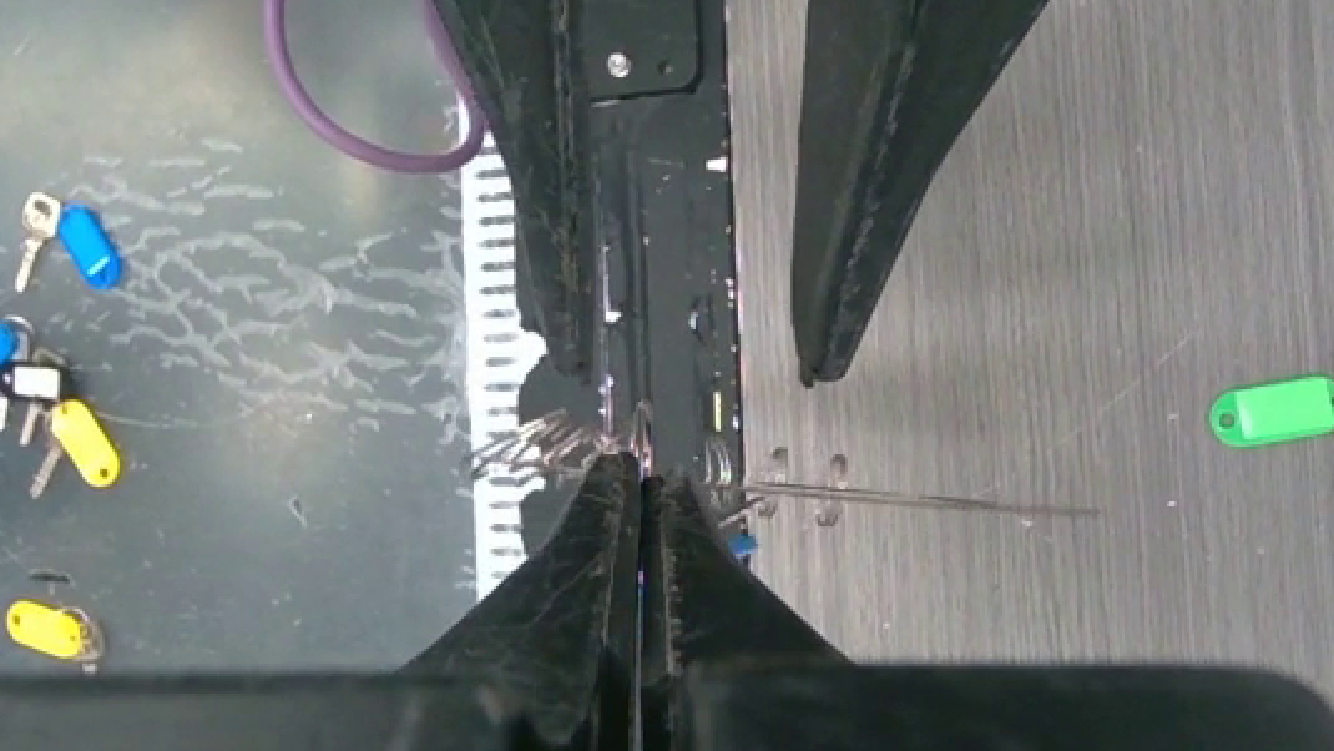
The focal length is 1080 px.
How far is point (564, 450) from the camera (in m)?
0.49
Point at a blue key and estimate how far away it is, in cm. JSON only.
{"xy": [81, 233], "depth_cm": 55.8}
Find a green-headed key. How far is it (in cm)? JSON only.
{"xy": [1282, 410], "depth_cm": 41.6}
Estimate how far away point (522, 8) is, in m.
0.11
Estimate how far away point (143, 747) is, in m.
0.03
